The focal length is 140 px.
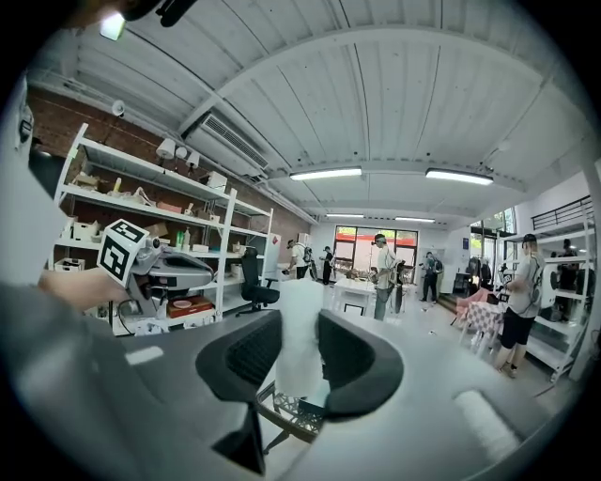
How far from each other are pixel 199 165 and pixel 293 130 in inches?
67.03

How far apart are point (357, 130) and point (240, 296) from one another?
11.438ft

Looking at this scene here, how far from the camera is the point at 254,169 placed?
7.961ft

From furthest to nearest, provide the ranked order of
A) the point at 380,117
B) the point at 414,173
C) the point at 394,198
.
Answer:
the point at 394,198 → the point at 414,173 → the point at 380,117

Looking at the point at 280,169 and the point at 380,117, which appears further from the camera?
the point at 280,169

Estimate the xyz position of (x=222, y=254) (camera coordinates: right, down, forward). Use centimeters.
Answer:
(-114.5, 20.7, 190.4)

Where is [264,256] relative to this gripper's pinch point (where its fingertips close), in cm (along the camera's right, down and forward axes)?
(-73.5, 29.4, 271.1)

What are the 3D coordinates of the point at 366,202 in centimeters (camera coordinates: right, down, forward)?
(197.1, -112.2, 395.3)

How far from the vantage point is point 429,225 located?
4.568 metres

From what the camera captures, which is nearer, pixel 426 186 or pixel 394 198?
pixel 426 186

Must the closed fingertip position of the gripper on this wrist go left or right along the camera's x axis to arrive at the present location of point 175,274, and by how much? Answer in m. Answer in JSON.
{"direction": "left", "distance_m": 0.192}

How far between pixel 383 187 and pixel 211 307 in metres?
4.191

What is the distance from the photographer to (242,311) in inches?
90.42

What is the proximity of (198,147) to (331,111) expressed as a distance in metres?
2.002

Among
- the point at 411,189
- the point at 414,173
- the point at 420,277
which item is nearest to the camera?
the point at 414,173

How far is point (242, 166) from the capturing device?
2.336m

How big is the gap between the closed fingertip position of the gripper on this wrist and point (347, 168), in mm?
2325

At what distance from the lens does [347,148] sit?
6.672 ft

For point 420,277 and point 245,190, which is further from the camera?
point 420,277

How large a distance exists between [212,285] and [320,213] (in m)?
4.532

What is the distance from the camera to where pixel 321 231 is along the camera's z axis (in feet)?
20.049

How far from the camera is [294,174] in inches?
93.50

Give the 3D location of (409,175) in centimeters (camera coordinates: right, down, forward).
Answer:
(214.5, -127.4, 224.6)

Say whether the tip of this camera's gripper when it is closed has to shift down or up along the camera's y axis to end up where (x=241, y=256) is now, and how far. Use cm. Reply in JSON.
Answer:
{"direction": "down", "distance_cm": 21.1}

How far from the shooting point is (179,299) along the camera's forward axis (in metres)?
1.615

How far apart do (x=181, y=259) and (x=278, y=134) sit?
7.881ft

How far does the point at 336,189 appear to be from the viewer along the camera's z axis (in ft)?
11.686
